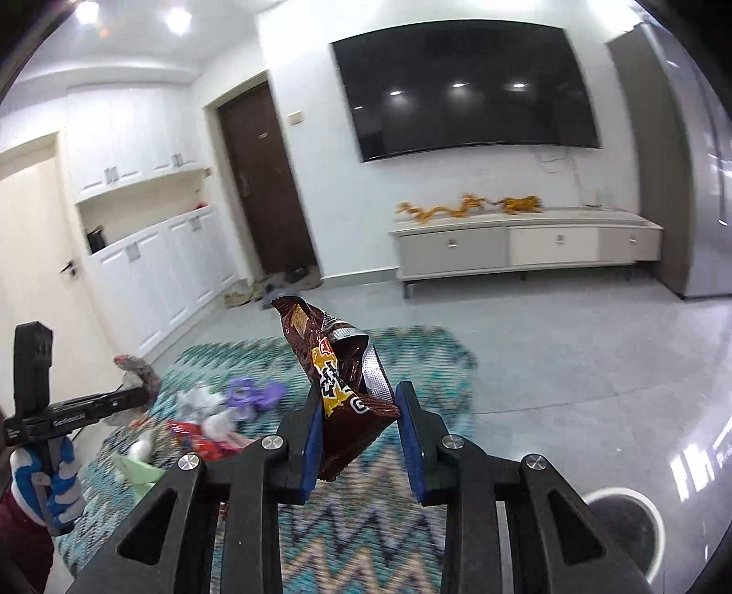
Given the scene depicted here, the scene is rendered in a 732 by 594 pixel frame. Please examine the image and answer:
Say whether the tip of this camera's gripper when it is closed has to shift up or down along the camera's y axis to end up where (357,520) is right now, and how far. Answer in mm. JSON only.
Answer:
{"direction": "down", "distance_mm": 141}

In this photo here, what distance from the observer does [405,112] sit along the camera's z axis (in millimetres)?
1284

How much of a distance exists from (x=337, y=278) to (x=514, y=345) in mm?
1336

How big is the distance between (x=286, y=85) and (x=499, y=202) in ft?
5.216

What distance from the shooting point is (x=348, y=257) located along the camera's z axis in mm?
1930

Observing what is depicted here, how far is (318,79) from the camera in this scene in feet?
4.303

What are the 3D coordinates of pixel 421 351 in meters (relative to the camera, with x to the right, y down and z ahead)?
(0.086, 0.047, 0.396)

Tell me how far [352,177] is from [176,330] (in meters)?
1.785

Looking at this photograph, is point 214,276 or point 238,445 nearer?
point 238,445

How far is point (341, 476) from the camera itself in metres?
0.246

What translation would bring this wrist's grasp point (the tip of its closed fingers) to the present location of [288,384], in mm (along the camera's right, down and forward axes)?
(-108, 61, 270)

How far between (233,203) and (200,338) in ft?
4.610

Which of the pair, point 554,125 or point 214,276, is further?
point 214,276

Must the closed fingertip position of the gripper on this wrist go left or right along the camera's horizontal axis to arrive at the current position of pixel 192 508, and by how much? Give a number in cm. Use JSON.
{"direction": "left", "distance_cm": 4.4}

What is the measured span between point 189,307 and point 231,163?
4.971 feet

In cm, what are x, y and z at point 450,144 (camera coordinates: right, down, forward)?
(50.8, -99.4, 133.2)

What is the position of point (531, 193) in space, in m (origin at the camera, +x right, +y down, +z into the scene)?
(1.040, -0.763, 1.369)

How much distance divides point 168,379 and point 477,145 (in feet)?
5.792

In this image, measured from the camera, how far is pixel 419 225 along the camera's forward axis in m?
1.457

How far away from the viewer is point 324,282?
209.2 cm

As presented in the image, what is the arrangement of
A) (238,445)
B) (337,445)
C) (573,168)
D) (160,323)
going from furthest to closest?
(160,323) → (573,168) → (238,445) → (337,445)

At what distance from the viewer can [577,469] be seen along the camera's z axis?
1.682 ft

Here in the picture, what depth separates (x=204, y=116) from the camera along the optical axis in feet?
6.217

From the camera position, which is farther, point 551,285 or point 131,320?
point 131,320

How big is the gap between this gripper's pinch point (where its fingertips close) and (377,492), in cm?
15.6

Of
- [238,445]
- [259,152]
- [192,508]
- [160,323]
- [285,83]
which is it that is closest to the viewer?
[192,508]

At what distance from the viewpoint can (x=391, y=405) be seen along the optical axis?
111mm
